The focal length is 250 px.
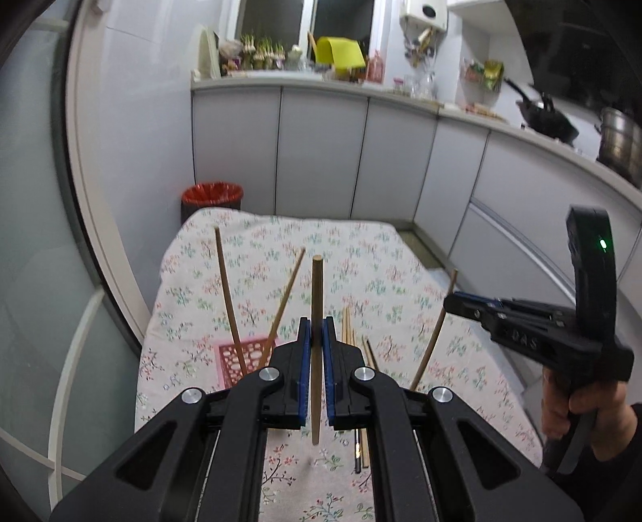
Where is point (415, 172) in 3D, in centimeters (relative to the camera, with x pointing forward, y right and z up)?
(120.7, 50.5, 47.0)

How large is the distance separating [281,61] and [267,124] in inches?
28.34

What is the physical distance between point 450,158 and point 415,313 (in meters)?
0.912

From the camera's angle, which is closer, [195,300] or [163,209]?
[195,300]

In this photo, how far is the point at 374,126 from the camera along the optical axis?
103.1 cm

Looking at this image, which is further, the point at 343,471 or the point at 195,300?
the point at 195,300

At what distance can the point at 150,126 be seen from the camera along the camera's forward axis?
0.518m

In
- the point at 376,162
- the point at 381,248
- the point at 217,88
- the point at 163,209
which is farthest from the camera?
the point at 376,162

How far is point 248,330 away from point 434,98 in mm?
1694

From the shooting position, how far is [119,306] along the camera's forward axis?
274 millimetres

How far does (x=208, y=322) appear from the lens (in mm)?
388

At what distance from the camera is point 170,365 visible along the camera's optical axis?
30.6cm

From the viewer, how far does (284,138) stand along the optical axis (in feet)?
3.292

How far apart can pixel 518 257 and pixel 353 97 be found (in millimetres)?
941

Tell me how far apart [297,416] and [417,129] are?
1.320 m

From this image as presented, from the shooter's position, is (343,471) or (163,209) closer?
(343,471)

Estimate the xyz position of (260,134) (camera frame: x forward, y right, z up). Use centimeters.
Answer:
(96.8, -26.4, 55.4)

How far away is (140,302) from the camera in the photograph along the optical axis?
34.8cm

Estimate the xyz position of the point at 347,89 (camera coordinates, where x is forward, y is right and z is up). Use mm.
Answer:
(898, 120, 750)

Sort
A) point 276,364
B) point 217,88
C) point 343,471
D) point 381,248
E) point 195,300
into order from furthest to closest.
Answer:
1. point 217,88
2. point 381,248
3. point 195,300
4. point 343,471
5. point 276,364

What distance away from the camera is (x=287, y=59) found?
1.202 m

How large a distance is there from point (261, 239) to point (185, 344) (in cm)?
33.2

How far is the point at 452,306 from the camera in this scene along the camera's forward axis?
19.9 cm
